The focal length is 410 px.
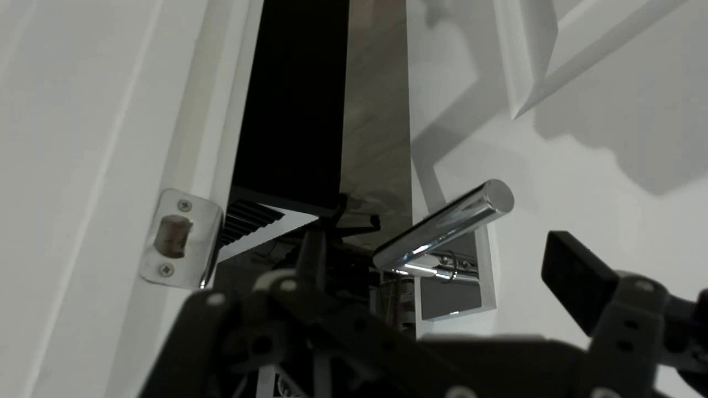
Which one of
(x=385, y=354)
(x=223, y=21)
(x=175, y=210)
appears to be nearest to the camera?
(x=385, y=354)

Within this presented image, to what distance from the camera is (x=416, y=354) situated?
0.08m

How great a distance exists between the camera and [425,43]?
0.43 m

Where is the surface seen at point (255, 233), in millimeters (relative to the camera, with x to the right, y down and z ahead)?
(-223, 73, 896)

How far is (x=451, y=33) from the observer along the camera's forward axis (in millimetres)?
386

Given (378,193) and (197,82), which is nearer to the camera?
(197,82)

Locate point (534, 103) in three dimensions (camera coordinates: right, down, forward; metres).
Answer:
(0.118, -0.065, 0.271)

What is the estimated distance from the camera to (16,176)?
206 millimetres

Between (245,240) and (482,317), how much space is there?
2.478 feet

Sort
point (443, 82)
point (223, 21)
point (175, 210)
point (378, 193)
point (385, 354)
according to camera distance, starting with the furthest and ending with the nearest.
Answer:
1. point (378, 193)
2. point (443, 82)
3. point (223, 21)
4. point (175, 210)
5. point (385, 354)

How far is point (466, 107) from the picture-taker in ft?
1.11

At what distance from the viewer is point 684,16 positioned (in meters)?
0.19

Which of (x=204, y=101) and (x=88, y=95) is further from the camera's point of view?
(x=204, y=101)

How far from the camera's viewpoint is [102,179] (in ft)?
0.74

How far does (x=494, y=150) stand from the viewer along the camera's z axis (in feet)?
0.96

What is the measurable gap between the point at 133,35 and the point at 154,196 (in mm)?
110

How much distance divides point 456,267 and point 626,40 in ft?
0.54

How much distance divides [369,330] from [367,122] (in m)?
2.15

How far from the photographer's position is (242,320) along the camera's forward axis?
0.356ft

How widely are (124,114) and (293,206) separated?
49.0 cm

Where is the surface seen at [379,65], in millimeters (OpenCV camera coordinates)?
(97, -588, 1770)

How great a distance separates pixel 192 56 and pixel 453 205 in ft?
0.68

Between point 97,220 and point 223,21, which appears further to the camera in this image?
point 223,21
